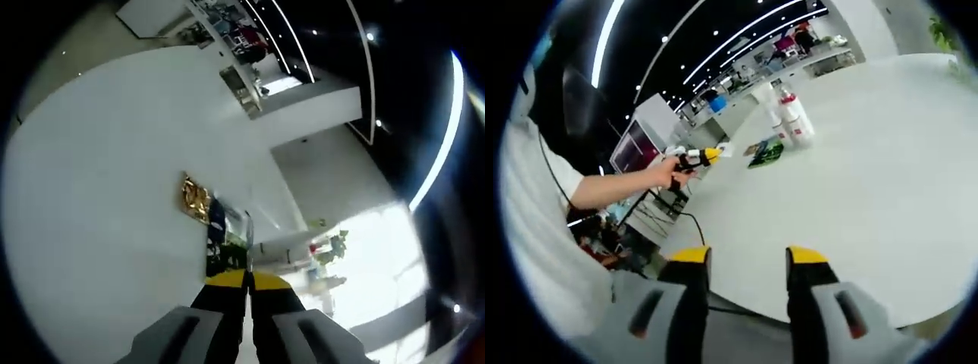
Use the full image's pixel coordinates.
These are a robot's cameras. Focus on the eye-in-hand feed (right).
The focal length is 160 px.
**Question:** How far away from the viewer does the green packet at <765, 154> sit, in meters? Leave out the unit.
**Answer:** 0.47

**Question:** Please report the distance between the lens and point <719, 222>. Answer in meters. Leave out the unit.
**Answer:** 0.38

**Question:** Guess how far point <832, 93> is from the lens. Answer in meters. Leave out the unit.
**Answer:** 0.52

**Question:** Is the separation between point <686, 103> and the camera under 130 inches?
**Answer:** no

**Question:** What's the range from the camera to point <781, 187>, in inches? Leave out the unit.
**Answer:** 13

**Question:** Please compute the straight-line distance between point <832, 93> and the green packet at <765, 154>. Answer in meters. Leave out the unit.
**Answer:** 0.41

